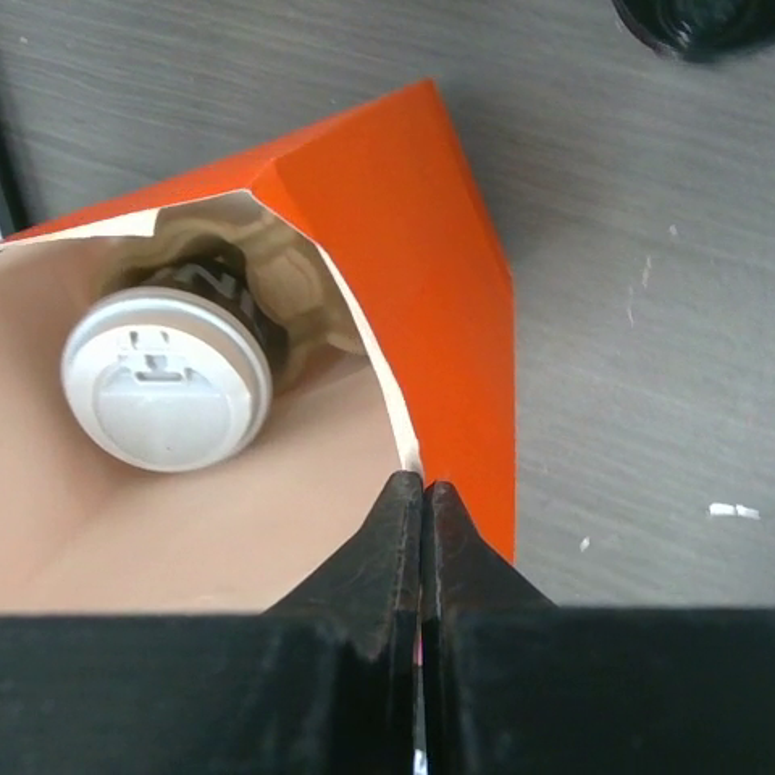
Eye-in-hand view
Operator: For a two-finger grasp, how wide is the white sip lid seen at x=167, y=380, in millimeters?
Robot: My estimate is 72 mm.
